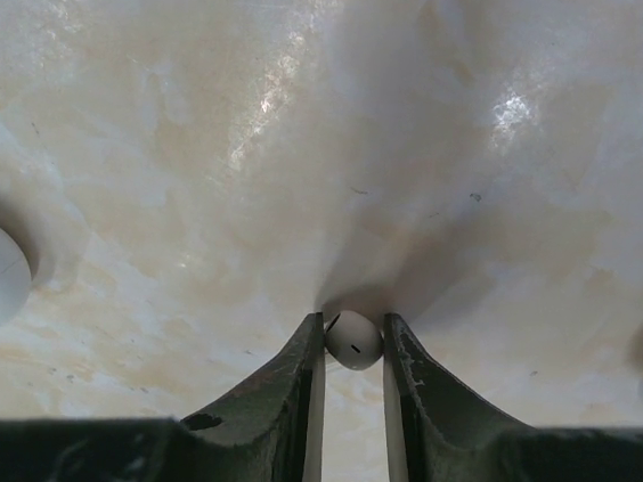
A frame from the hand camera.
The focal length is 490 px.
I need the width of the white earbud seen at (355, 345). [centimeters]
1.7 cm
